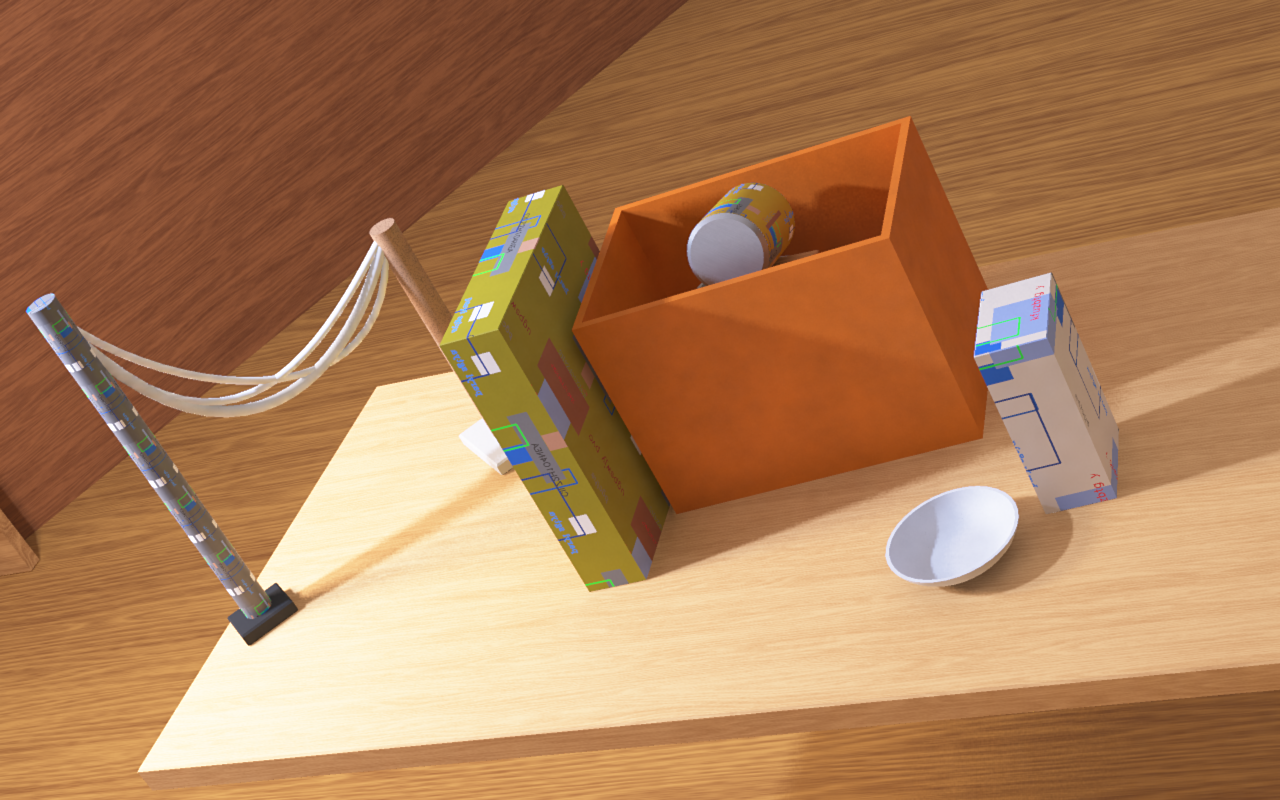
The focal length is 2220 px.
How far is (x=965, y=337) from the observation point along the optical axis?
197.4 cm

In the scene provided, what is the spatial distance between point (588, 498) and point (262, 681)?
420mm

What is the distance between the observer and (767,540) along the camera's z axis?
6.449ft

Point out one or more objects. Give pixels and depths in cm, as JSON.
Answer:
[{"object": "bowl", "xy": [953, 536], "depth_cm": 184.6}, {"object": "can", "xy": [741, 234], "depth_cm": 193.0}]

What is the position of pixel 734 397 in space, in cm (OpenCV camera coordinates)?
(8.4, -0.2, 196.7)

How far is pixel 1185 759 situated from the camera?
2462 mm

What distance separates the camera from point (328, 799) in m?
3.12

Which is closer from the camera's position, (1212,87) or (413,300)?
(413,300)

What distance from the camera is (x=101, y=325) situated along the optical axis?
4.22 meters

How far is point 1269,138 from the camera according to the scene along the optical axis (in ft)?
11.12

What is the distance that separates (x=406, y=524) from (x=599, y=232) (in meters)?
1.95

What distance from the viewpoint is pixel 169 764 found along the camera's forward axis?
210.9 centimetres

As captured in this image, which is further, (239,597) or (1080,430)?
(239,597)

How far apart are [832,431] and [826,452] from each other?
2.5 cm

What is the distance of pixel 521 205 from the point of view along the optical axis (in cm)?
203.1

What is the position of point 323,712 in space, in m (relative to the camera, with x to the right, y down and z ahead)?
(-0.293, 0.290, 2.063)

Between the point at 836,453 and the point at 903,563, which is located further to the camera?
the point at 836,453

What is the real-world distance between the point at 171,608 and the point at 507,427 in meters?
1.97
